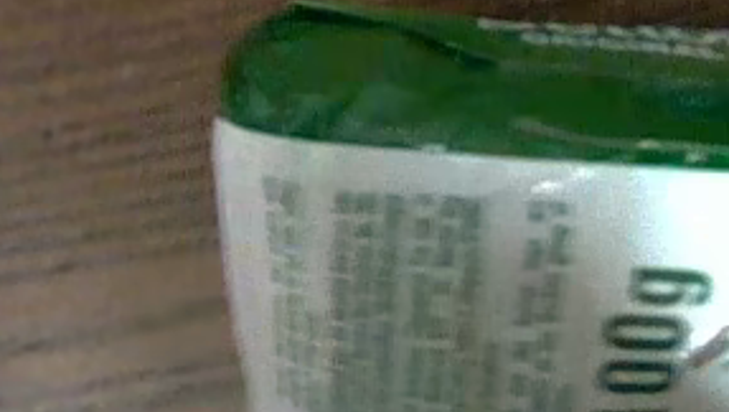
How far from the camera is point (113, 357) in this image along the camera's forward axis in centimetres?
9.8

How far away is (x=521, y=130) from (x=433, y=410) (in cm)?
2.2

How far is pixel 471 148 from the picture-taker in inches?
2.06

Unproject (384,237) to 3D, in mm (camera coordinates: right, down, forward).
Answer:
(2, 2, 55)

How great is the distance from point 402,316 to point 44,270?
5.4 centimetres

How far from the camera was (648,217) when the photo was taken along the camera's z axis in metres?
0.052

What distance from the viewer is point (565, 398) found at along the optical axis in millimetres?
58

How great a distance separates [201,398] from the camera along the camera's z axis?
0.099 metres

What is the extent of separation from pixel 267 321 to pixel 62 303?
0.044 meters

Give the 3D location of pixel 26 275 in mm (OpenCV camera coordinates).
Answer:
(-37, 8, 96)

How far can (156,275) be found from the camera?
9.5 cm

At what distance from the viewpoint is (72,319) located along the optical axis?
0.320ft

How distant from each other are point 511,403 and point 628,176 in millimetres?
19

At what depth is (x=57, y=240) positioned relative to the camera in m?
0.095

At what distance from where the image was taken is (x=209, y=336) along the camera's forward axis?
0.316ft

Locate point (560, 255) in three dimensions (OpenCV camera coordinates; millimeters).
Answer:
(13, 3, 54)

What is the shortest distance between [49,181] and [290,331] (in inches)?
1.74
